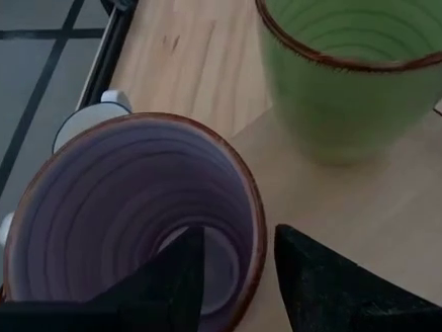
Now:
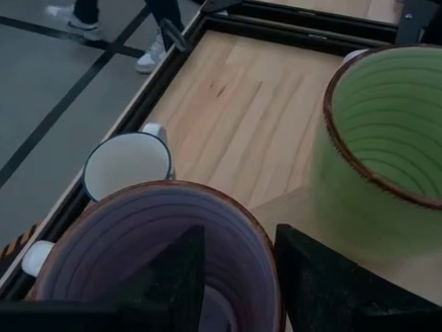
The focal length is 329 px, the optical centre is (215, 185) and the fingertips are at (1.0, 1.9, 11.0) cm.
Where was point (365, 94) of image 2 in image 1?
out of view
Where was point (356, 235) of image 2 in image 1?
[329, 133]
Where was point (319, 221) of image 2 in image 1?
[292, 134]
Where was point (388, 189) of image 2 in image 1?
[339, 65]
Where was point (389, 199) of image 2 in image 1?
[345, 77]
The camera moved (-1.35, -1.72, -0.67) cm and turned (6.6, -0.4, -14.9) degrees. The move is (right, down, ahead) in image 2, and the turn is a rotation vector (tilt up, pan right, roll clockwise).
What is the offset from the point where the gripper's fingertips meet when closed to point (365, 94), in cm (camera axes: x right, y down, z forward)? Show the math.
Same point in image 1: out of view, so can't triangulate
Depth ~ 16.2 cm
Right of the camera = (x - centre x) * depth / focal length = (365 - 215) * 16.2 / 329 = 7.4 cm
Down from the camera = (y - centre y) * depth / focal length = (94 - 185) * 16.2 / 329 = -4.5 cm
From the fingertips = (right, down, depth) - fingertips = (7.4, -4.5, 16.2) - (1.0, 1.9, 11.0) = (6.4, -6.4, 5.2) cm
Between the fingers? no
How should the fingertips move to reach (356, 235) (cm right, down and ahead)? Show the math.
Same point in image 1: (329, 133)
Lens distortion: small
Without the rotation = (329, 133) rotated by (-6.6, 0.4, 14.9) degrees = (335, 202)
Shift in y = 202 - 235 = -33 px
Pixels from centre = 202 - 185 = 17 px
Depth = (focal length * move down - pixels from centre * move ahead) / shift = (329 * (-1.72) - 17 * (-0.67)) / (-33) = (-565.88 - (-11.39)) / (-33) = -554.49 / (-33) = 16.8 cm
Right of the camera = (x - centre x) * depth / focal length = (356 - 215) * 16.8 / 329 = 7.2 cm
Down from the camera = (y - centre y) * depth / focal length = (235 - 185) * 16.8 / 329 = 2.6 cm
From the fingertips = (right, down, depth) - fingertips = (7.2, 2.6, 16.8) - (1.0, 1.9, 11.0) = (6.2, 0.7, 5.8) cm
Between the fingers? no
